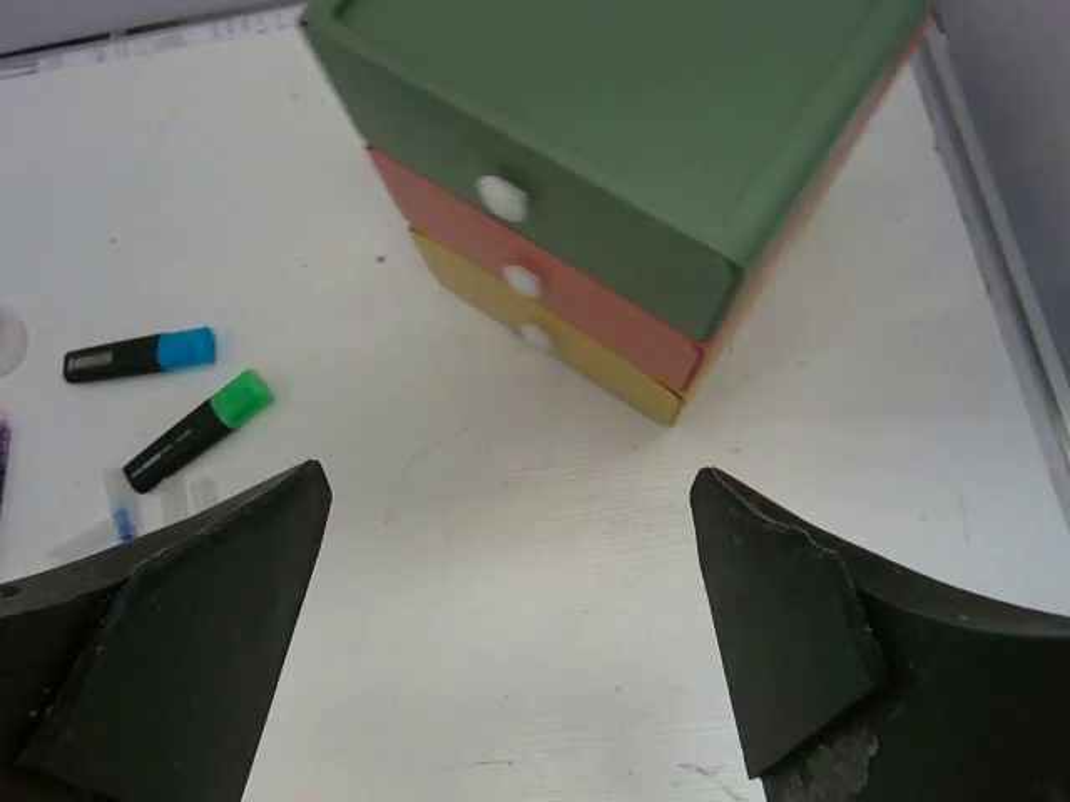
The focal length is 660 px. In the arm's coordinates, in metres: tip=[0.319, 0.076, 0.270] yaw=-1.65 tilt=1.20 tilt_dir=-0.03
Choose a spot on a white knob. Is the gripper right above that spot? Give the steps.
White knob: pixel (504, 196)
Spot straight below the gripper: (580, 566)
Gap right in the image ≈ -0.013 m
Gap up in the image ≈ 0.119 m
Image right, in the arm's axes = (cos(yaw), sin(yaw)) = (cos(-1.65), sin(-1.65)) = (-0.079, -0.997)
Image up, in the arm's axes = (-sin(yaw), cos(yaw)) = (0.997, -0.079)
Move = gap right × image right + gap up × image up = -0.013 × (-0.079, -0.997) + 0.119 × (0.997, -0.079) = (0.120, 0.004) m
Goal = tip + move = (0.319, 0.076) + (0.120, 0.004) = (0.439, 0.080) m
Length of the move = √(0.120² + 0.004²) = 0.120 m
Lined up (within 0.02 m)? 0.120 ≥ 0.02, so no
